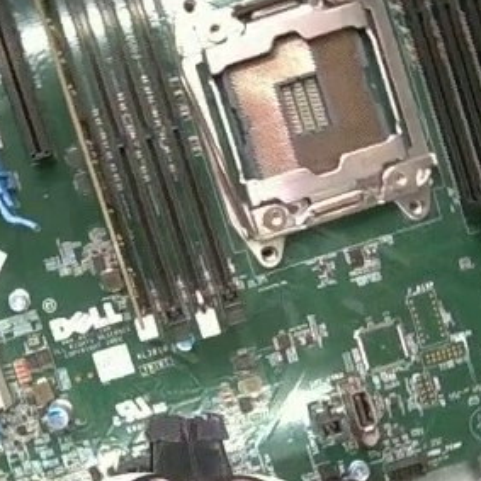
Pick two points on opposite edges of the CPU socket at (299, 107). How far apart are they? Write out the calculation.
True size ~ 7.7 cm
Edge pixels: (203, 140), (404, 73)
Size in the image = sqrt((404 - 203)**2 + (140 - 73)**2) = 212 px
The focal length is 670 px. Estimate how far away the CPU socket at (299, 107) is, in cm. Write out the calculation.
Distance from the camera = focal length * true size / size in the image = 670 * 7.7 / 212 = 24.3 cm
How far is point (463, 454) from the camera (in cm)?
24.8
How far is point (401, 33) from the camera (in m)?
0.241
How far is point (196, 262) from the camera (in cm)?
24.3
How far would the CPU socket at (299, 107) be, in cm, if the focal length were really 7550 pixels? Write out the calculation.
Distance from the camera = focal length * true size / size in the image = 7550 * 7.7 / 212 = 274.2 cm
